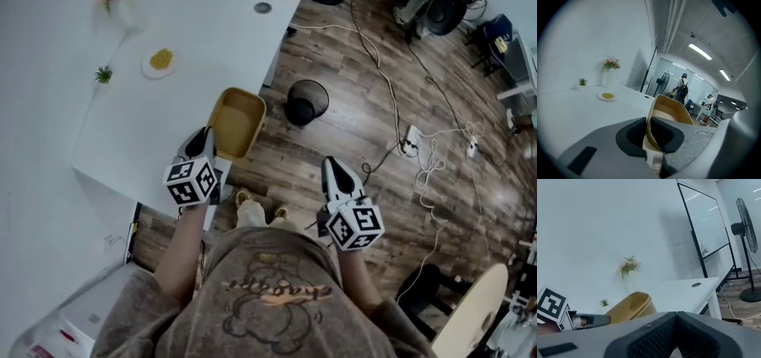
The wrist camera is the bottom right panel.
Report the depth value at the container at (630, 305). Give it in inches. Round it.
15 in
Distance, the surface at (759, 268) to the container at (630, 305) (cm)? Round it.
300 cm
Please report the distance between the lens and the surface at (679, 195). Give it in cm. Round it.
152 cm
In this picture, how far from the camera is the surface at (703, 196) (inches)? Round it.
54 in
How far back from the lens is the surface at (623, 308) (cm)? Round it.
36 cm
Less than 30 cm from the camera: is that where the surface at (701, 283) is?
no
